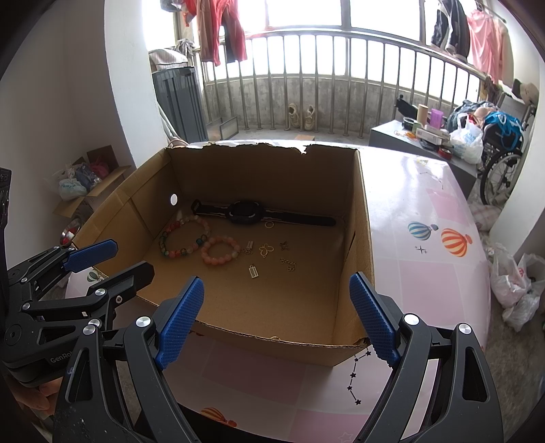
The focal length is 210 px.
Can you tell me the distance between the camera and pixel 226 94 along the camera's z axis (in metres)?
1.847

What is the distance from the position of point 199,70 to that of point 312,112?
129.0cm

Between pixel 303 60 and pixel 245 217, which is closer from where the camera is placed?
pixel 245 217

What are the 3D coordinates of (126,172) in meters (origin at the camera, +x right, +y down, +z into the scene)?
(-0.834, -0.270, 0.887)

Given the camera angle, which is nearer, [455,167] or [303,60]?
[455,167]

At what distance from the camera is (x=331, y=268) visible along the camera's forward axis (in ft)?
0.894

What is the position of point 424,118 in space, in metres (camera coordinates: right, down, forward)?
(0.755, -0.539, 0.792)

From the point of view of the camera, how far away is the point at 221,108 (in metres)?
1.973

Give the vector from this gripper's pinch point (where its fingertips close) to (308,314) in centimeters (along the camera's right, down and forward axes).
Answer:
(3.3, 7.3, 10.1)

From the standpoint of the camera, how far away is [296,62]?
1463 mm

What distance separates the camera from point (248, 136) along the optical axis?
1875 mm

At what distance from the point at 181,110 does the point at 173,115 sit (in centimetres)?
9.4

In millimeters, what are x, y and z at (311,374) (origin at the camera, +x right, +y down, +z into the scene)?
(34, 165, 180)

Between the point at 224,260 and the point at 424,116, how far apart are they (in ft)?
3.743

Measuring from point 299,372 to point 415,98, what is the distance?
2.113 m

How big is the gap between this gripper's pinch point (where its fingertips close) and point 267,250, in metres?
0.170

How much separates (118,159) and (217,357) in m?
1.172

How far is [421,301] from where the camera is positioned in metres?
0.231

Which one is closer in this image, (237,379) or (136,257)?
(237,379)

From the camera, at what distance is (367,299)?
8.9 centimetres

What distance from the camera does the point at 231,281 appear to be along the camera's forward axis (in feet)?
0.872

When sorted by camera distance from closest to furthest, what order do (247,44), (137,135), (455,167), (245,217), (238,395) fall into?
(238,395) < (245,217) < (455,167) < (137,135) < (247,44)

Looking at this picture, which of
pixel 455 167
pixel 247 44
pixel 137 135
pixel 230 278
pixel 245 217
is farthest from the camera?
pixel 247 44

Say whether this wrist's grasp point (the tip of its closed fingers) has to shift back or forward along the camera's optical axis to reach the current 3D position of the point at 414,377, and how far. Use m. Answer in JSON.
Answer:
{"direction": "back", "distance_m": 0.088}

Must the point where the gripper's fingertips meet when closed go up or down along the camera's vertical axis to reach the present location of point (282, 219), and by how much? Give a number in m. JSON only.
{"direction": "up", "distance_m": 0.040}

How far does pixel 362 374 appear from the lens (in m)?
0.176

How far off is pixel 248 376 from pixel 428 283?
0.913ft
